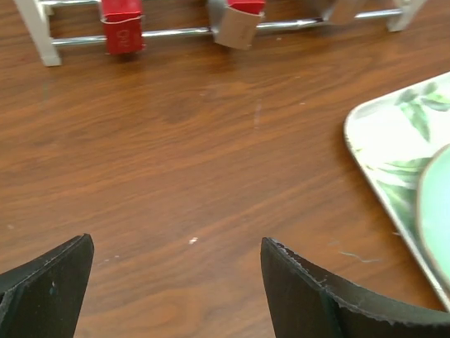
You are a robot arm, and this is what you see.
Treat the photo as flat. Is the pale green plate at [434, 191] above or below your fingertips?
above
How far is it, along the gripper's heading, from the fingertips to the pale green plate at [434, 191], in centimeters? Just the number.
13.7
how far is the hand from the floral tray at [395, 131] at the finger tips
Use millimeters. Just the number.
340
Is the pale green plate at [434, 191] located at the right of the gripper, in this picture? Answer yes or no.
yes
